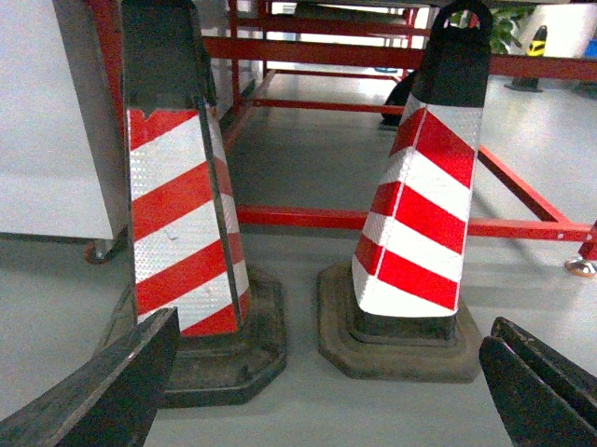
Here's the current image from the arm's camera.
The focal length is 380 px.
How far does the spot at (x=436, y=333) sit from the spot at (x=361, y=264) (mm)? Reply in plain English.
From the spot at (x=361, y=264) to the spot at (x=436, y=333) it is 218 millimetres.
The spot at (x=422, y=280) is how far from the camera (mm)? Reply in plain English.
By my estimate, the spot at (x=422, y=280) is 742 millimetres from the camera.
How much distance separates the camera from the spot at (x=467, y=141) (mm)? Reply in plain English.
The photo places the spot at (x=467, y=141) at a depth of 634 millimetres.
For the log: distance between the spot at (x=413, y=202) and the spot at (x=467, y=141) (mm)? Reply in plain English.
The estimated distance from the spot at (x=467, y=141) to the spot at (x=413, y=202) is 137 millimetres.
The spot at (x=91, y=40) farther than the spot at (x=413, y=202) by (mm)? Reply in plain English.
The difference in camera distance, the spot at (x=91, y=40) minus the spot at (x=413, y=202), is 149 millimetres.
